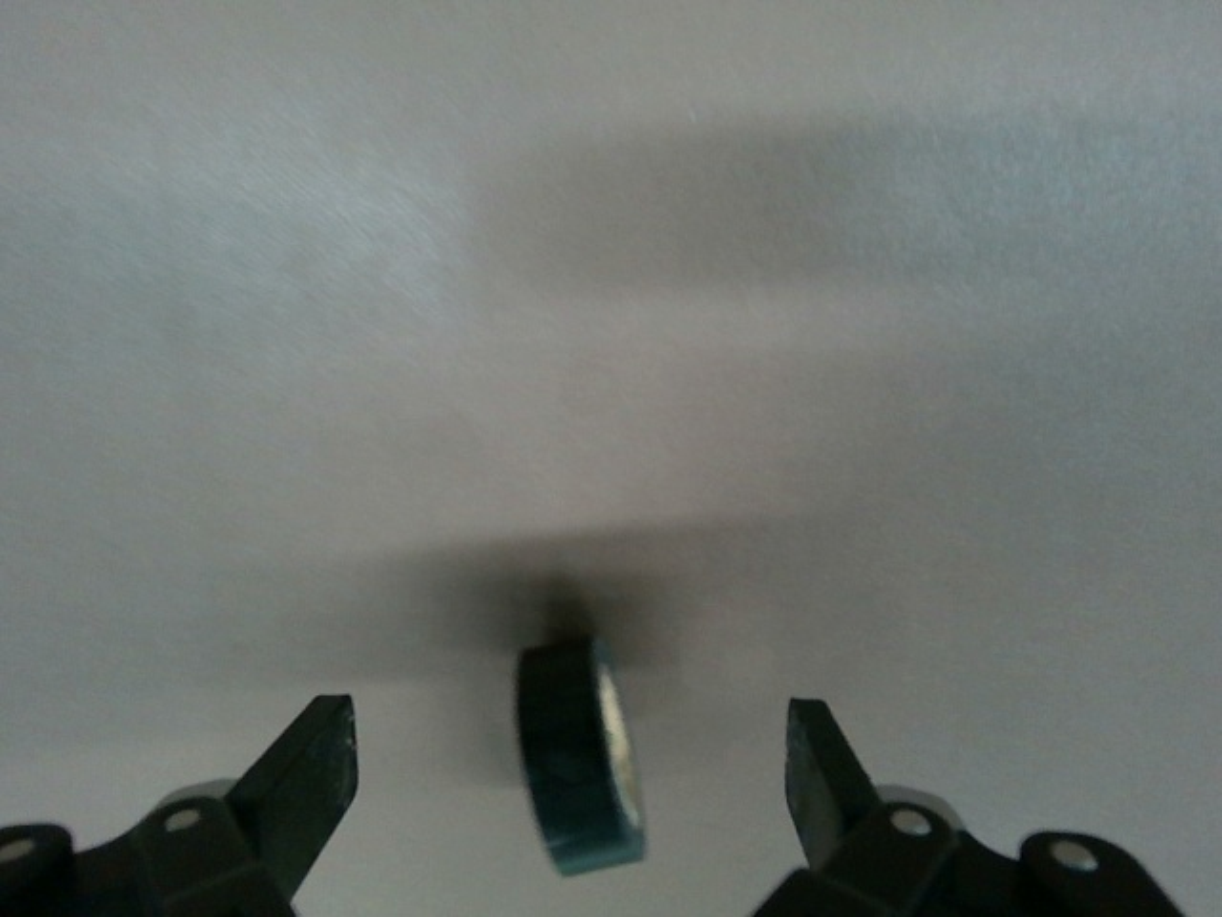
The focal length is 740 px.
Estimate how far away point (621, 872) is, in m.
0.210
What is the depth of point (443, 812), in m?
0.202
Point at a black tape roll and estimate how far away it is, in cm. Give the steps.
Pixel: (579, 757)
Edge pixels: (551, 643), (602, 868)
Size in the image = √((602 - 551)² + (868 - 643)²) = 231 px
Real size ≈ 5.0 cm
Depth = focal length · real size / size in the image = 740 · 5.0 / 231 = 16.0 cm
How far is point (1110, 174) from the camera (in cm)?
15.5
